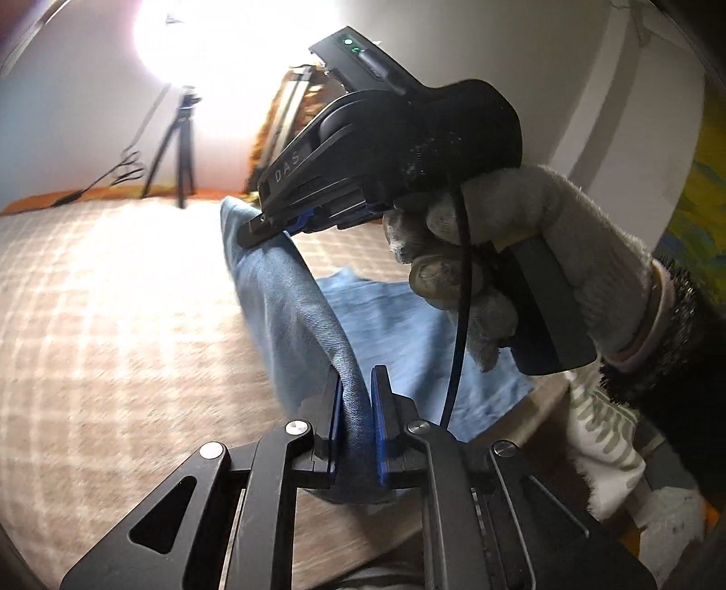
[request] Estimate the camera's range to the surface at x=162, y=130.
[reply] It's about 351 mm away.
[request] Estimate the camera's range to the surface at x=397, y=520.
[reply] It's about 177 mm away.
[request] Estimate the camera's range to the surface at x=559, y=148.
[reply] It's about 834 mm away.
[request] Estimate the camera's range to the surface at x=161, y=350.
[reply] It's about 232 mm away.
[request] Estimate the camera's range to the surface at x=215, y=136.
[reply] It's about 410 mm away.
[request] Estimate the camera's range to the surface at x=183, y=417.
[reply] It's about 192 mm away.
